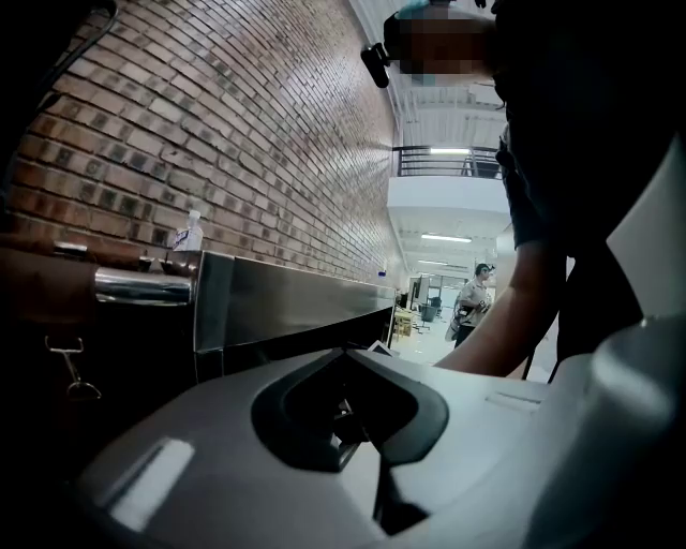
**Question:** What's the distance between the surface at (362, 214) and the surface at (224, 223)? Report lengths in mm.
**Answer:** 1448

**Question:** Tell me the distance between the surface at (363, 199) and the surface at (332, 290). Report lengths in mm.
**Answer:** 1662

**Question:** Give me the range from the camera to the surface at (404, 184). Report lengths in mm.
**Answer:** 2577

